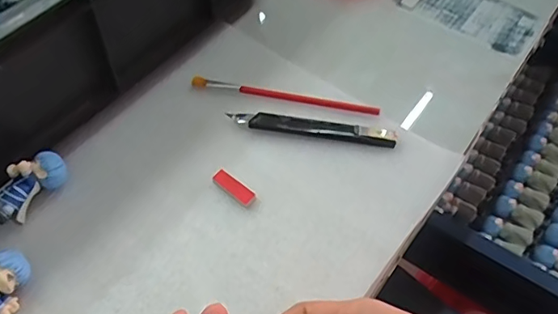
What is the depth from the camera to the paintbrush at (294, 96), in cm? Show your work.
Opposite edges: (191, 80), (381, 110)
True size across the view: about 17.0 cm
Size in pixels = sqrt((381 - 191)^2 + (110 - 80)^2) = 192 px
Focal length: about 500 px
Depth = focal length * true size / size in pixels = 500 * 17.0 / 192 = 44.3 cm
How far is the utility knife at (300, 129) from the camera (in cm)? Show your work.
Opposite edges: (225, 115), (397, 139)
True size across the view: about 14.5 cm
Size in pixels = sqrt((397 - 225)^2 + (139 - 115)^2) = 174 px
Depth = focal length * true size / size in pixels = 500 * 14.5 / 174 = 41.7 cm
